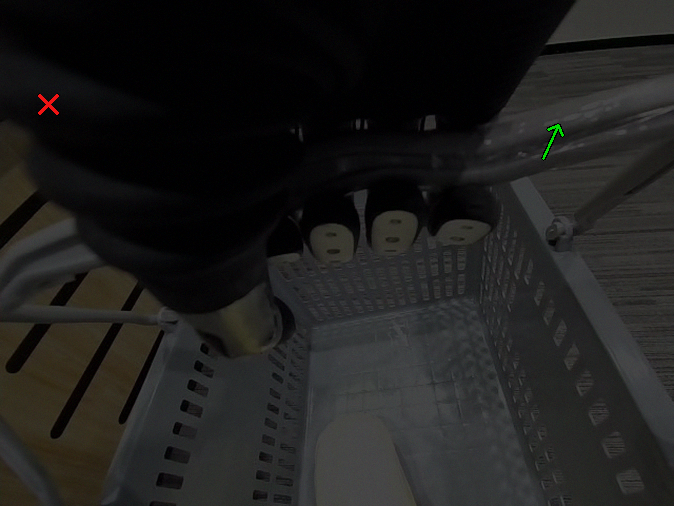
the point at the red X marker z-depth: 4.1 centimetres
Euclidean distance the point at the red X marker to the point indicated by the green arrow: 9.4 centimetres
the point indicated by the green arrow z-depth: 7.1 centimetres
